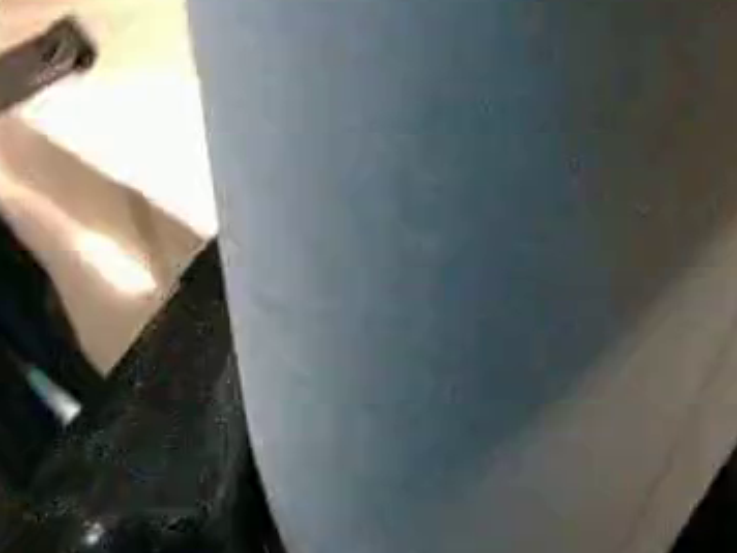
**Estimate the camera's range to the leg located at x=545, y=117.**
4.4 cm

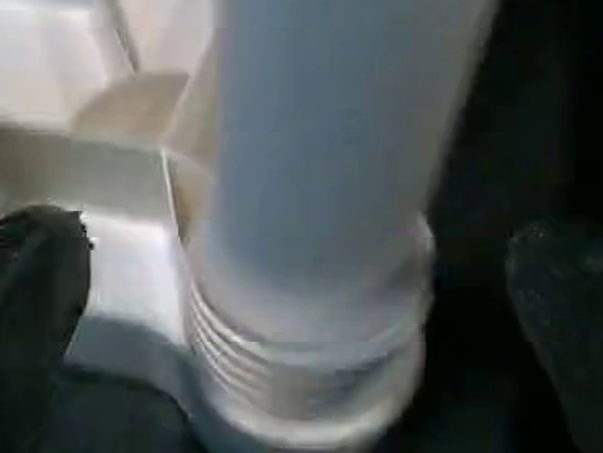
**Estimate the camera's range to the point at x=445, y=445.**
14.7 cm

